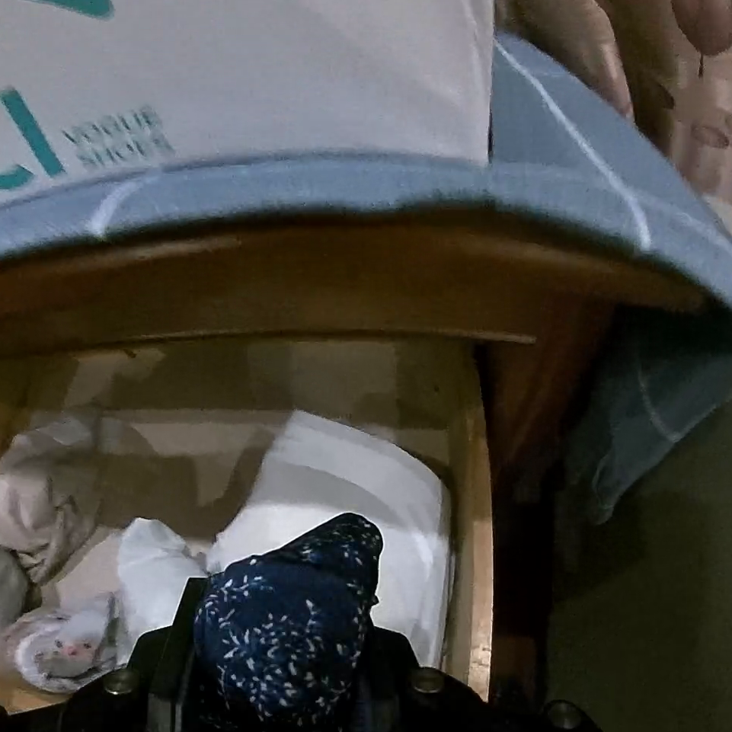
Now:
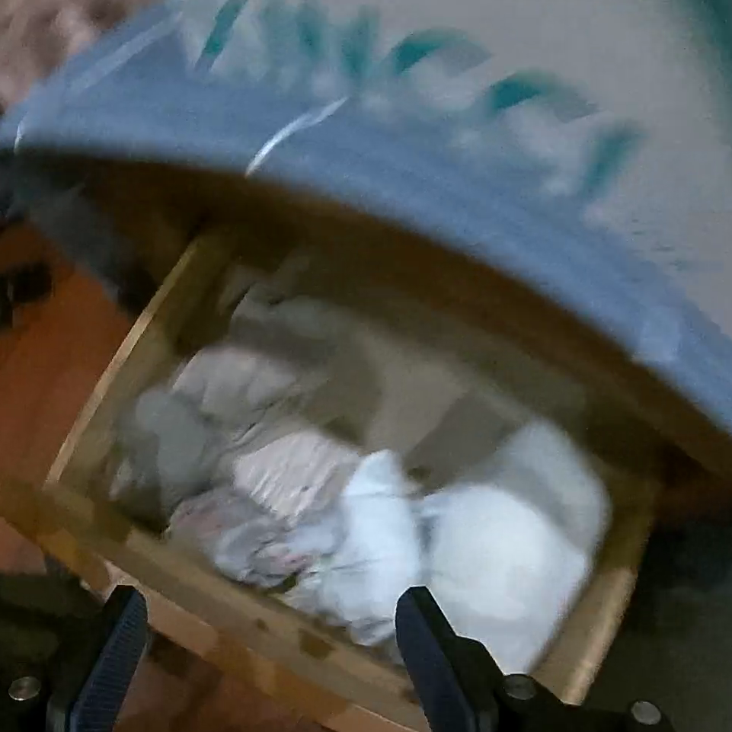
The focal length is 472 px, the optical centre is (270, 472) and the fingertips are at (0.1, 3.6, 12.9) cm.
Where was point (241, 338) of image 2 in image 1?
[8, 465]
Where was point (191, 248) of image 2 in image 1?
out of view
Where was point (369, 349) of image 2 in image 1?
[147, 438]
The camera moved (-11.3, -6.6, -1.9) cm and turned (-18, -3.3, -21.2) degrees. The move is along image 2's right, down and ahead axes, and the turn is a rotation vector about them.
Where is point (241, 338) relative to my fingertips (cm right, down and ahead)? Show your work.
Match in image 1: (8, 465)
Lens distortion: too large to triangulate
Depth by eye ≈ 28.2 cm
Right of the camera ≈ -1.7 cm
Down from the camera ≈ -8.3 cm
From the fingertips = (right, down, depth) − fingertips = (-1.7, -8.3, 28.2) − (0.1, 3.6, 12.9) = (-1.8, -11.9, 15.3) cm
Between the fingers? no
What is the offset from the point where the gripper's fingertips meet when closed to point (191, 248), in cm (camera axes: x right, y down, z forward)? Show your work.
Match in image 1: out of view, so can't triangulate
Depth by eye ≈ 30.0 cm
Right of the camera ≈ -5.5 cm
Down from the camera ≈ -15.7 cm
From the fingertips = (right, down, depth) − fingertips = (-5.5, -15.7, 30.0) − (0.1, 3.6, 12.9) = (-5.6, -19.3, 17.1) cm
Between the fingers? no
